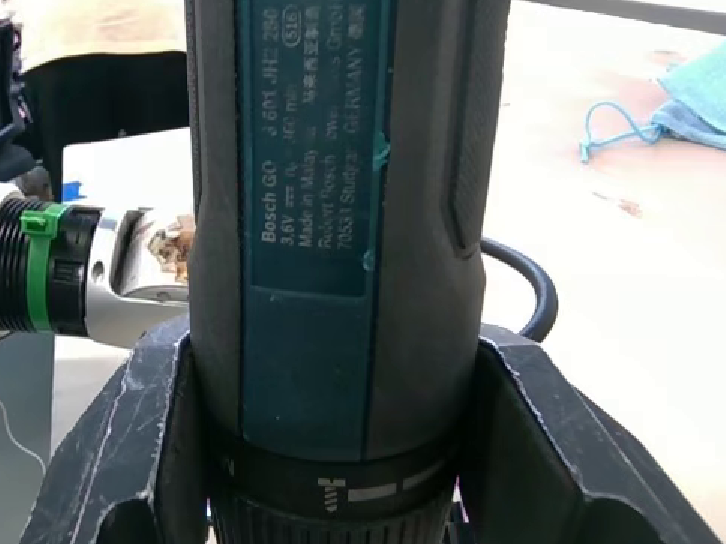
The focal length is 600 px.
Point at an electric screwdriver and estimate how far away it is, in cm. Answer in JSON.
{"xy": [348, 26], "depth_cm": 5.5}
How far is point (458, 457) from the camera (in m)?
0.082
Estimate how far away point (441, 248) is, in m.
0.062
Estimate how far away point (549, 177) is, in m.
0.464
